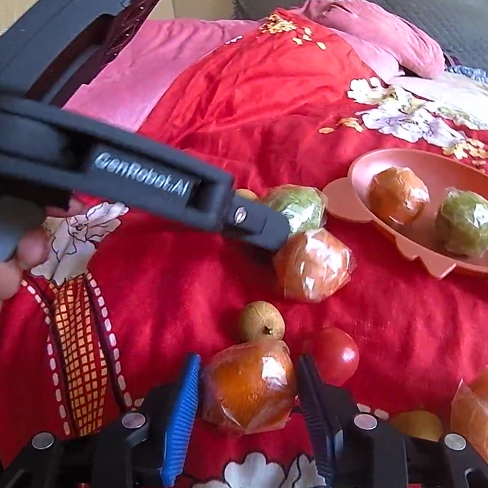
If air were blown at the tomato at (332, 350) from the photo's middle outward, which way would the tomato at (332, 350) be pushed, right or left?
Answer:
right
A hand reaching in from which edge of the photo is less likely to knock the tomato at (332, 350), left or right?
Answer:
left
